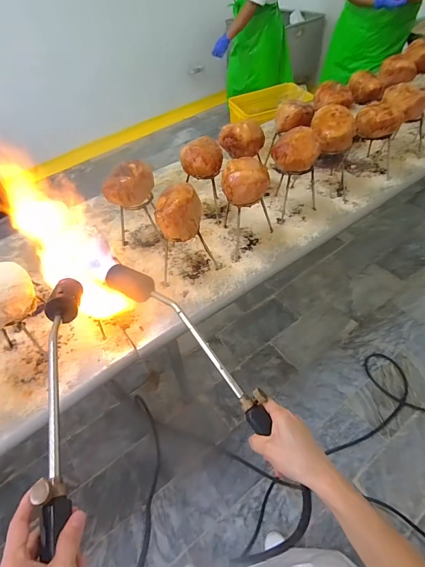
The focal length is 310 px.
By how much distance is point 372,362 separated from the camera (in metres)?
1.452

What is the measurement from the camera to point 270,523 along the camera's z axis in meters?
1.103

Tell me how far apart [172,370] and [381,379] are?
96.8cm

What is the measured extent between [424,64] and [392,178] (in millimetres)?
608

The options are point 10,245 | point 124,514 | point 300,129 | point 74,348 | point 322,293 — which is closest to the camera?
point 74,348

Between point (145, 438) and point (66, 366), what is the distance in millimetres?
778

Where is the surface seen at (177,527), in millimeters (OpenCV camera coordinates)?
(-125, 877, 1113)

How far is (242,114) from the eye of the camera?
232.5 cm

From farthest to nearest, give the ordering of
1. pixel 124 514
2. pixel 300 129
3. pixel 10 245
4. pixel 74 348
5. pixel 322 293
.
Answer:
pixel 322 293 > pixel 124 514 > pixel 10 245 > pixel 300 129 > pixel 74 348

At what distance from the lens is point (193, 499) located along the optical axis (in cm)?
118.2

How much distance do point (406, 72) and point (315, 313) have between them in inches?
42.99

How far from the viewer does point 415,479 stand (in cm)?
113.8

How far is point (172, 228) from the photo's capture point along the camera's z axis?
0.697 m

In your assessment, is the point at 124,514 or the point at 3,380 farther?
the point at 124,514

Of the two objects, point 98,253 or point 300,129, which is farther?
point 300,129

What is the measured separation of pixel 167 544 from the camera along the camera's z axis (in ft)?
3.569

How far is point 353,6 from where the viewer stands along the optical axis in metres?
1.827

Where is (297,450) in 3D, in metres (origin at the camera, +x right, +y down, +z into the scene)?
(0.099, 0.195, 0.361)

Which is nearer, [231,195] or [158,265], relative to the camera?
[231,195]

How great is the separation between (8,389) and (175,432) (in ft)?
2.851

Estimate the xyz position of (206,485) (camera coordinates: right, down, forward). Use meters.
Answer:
(-0.024, 0.773, 1.187)

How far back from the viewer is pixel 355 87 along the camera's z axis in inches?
46.62

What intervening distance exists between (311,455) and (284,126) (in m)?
1.022
